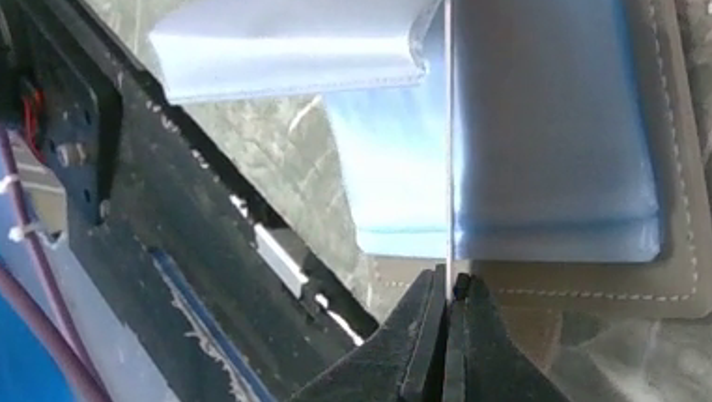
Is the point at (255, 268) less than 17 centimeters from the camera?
No
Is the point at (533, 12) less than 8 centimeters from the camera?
No
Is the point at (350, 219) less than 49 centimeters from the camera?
Yes
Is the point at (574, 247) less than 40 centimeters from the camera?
Yes
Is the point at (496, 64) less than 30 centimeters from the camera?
Yes
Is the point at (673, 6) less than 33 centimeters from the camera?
Yes
